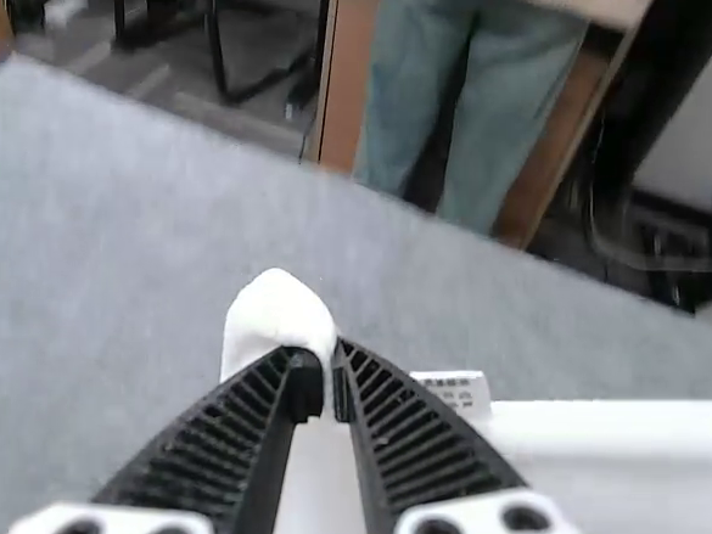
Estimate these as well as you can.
The scene depth at pixel 385,470 is 0.3 ft.
The depth of pixel 293,13 is 6.8 ft.
The estimated depth of pixel 113,41 from the camera is 6.4 ft.
From the lens, pixel 369,217 is about 1.5 ft away.
Pixel 342,142 has a depth from the camera of 4.1 ft.
